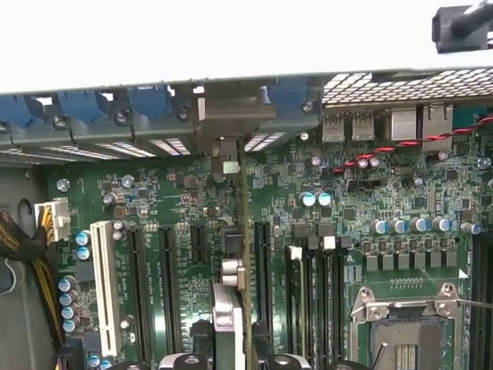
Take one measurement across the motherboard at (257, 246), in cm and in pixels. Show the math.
Real size ≈ 26.4 cm
Endpoints: (72, 230), (472, 265)
Apparent size = √((472 − 72)² + (265 − 230)²) = 402 px
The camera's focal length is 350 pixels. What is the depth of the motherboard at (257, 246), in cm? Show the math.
Depth = focal length × real size ÷ apparent size = 350 × 26.4 ÷ 402 = 23.0 cm
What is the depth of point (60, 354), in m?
0.215
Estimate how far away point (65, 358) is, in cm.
21.3
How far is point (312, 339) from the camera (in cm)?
23.4
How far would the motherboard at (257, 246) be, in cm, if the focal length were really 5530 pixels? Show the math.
Depth = focal length × real size ÷ apparent size = 5530 × 26.4 ÷ 402 = 363.2 cm
